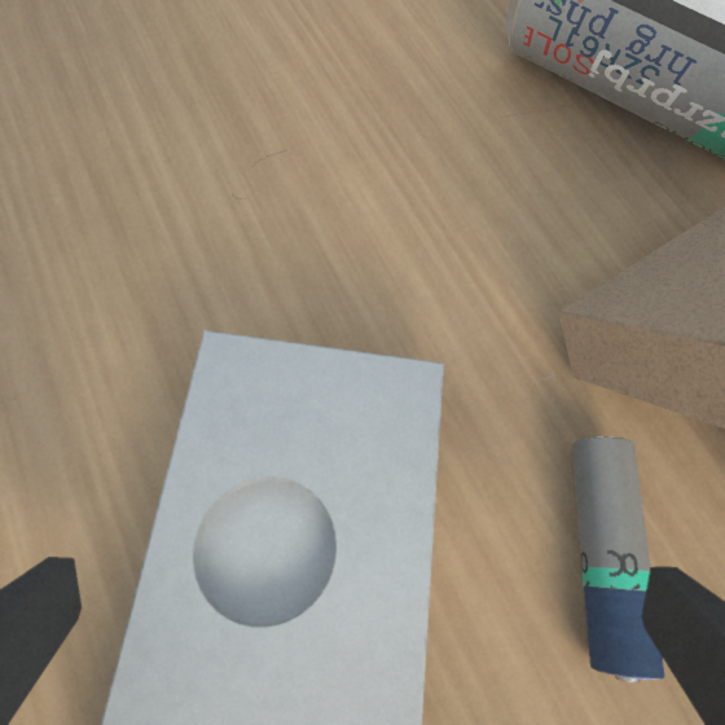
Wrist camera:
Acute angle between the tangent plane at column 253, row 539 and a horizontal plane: 0°
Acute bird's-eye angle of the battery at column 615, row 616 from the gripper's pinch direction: 87°
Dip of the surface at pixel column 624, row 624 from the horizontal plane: 24°
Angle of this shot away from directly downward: 22°
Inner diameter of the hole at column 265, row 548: 0.028 metres
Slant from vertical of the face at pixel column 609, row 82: 28°
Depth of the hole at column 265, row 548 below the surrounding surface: 0.006 metres
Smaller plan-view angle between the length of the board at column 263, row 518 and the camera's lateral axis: 83°
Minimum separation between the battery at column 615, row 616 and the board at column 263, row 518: 0.036 metres
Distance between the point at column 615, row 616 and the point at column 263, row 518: 0.077 metres
